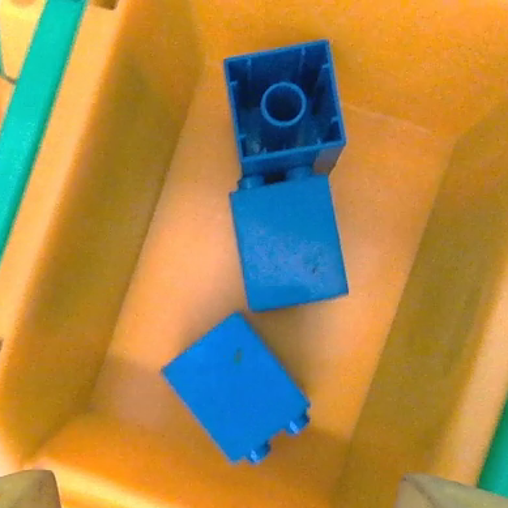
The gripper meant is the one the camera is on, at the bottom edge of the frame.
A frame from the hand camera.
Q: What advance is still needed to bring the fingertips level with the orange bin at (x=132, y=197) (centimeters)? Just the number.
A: 9.7
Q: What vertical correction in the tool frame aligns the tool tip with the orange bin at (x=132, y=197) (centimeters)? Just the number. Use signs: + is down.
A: -3.1
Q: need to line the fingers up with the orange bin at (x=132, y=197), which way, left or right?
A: left
